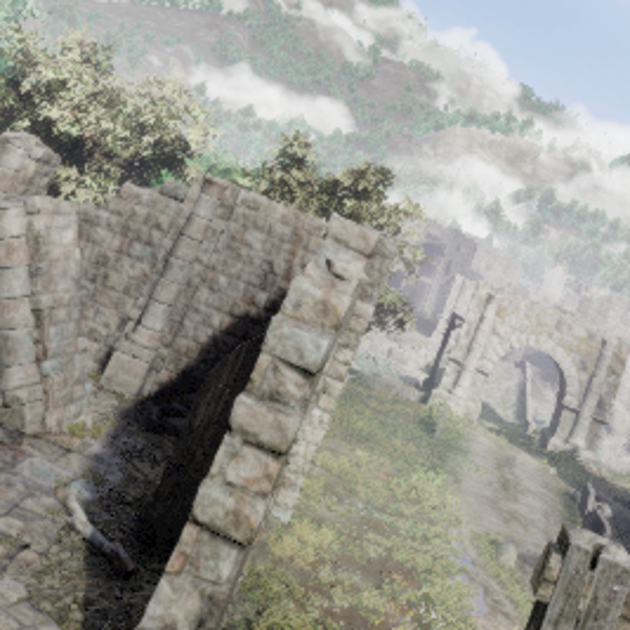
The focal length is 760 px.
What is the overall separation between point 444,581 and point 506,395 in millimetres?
31771

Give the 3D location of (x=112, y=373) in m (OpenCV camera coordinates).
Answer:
(-5.02, 1.24, 21.50)

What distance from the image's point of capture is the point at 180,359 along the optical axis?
22073 millimetres

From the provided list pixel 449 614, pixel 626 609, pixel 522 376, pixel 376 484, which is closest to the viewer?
pixel 626 609

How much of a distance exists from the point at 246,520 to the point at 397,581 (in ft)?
24.0

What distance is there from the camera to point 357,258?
1131 cm

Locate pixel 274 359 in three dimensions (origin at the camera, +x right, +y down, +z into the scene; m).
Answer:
(-0.39, 0.43, 9.41)

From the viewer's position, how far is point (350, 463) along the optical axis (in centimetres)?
2176

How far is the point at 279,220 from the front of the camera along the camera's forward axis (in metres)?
21.6

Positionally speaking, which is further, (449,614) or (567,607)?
(449,614)

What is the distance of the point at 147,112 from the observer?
90.2 ft

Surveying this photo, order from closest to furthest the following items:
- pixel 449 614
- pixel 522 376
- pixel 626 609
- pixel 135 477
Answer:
pixel 626 609 → pixel 449 614 → pixel 135 477 → pixel 522 376

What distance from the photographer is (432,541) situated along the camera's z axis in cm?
1833

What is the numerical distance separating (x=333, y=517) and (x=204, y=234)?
27.0ft

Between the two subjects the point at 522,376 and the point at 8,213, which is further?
the point at 522,376

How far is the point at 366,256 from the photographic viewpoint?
11.4m

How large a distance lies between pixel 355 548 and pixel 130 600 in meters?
5.35

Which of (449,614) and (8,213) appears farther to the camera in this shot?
(8,213)

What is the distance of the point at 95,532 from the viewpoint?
13266mm

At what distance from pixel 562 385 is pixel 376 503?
19.2m

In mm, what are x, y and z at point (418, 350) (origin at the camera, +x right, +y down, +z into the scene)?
(8930, 2505, 63849)

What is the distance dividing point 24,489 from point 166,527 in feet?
8.19

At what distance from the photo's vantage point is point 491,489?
24265mm
